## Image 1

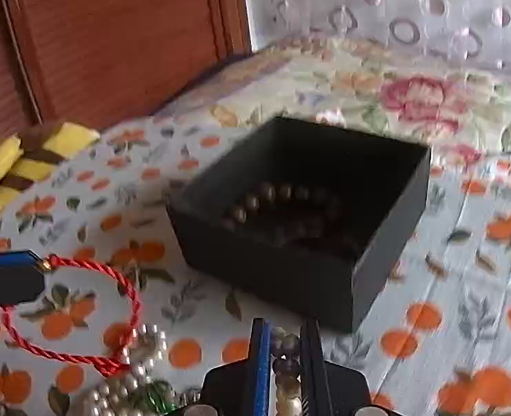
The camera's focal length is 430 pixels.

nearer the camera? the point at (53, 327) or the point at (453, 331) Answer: The point at (453, 331)
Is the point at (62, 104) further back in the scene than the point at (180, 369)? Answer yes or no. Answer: Yes
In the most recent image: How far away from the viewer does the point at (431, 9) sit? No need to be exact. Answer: 1764 mm
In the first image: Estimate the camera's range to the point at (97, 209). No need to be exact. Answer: 370 mm
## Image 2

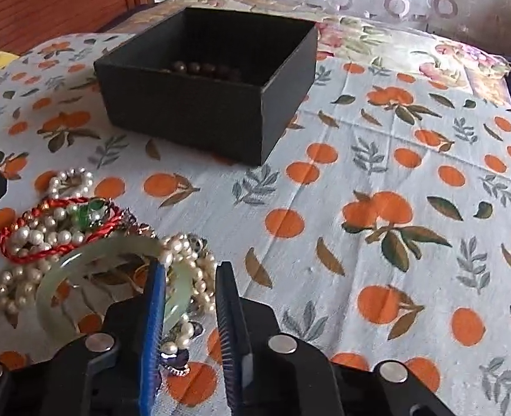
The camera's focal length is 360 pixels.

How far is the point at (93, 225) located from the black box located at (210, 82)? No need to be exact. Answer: 103 mm
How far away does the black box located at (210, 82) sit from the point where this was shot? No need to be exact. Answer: 194 mm
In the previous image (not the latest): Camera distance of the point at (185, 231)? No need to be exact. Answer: 260 mm
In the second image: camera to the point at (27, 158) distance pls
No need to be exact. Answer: 234 mm
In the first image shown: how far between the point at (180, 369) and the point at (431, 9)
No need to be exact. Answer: 2061 mm
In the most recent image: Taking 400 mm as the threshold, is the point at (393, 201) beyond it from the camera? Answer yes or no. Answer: No
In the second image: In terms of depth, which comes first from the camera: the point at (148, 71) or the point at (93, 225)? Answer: The point at (93, 225)
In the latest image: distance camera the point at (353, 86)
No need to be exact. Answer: 302 mm
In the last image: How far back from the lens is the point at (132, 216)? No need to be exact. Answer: 197 mm
